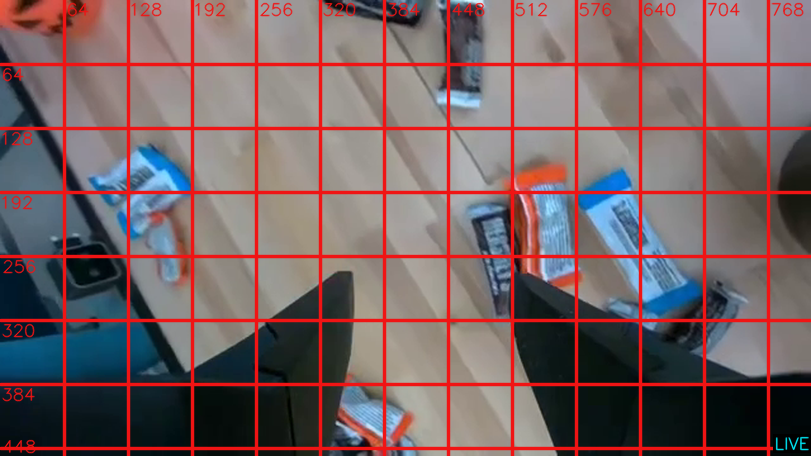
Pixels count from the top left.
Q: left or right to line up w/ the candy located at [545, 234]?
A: Should be right.
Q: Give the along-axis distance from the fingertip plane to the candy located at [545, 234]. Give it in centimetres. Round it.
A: The candy located at [545, 234]: 16 cm.
